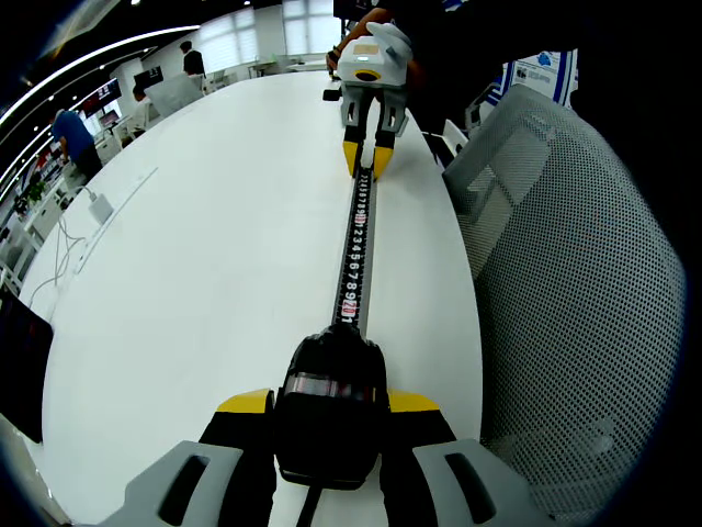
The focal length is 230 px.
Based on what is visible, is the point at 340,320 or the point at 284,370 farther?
the point at 340,320

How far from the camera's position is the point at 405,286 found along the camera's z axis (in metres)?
0.202

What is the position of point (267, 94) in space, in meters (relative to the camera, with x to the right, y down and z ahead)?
(-0.276, -0.695, 0.662)

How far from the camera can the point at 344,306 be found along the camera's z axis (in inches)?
7.48

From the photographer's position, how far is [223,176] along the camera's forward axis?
0.311m

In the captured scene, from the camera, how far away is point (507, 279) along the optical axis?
193 mm

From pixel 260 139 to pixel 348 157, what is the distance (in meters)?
0.228

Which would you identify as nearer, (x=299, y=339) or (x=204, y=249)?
(x=299, y=339)

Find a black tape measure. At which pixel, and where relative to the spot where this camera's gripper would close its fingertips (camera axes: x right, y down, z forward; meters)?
[329, 423], offset (-0.007, -0.007, -0.045)

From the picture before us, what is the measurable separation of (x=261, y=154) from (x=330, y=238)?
23.9cm

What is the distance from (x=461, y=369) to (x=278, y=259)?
0.190 meters

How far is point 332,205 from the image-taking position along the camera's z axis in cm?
26.0

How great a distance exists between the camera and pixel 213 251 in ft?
0.739

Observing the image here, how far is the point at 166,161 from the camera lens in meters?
0.385

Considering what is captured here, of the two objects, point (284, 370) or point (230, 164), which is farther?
point (230, 164)

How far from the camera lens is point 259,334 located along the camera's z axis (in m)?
0.177

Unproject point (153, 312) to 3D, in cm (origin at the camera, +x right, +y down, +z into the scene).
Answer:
(-19.3, 3.6, 18.4)

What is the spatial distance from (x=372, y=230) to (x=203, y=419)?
9.31 inches
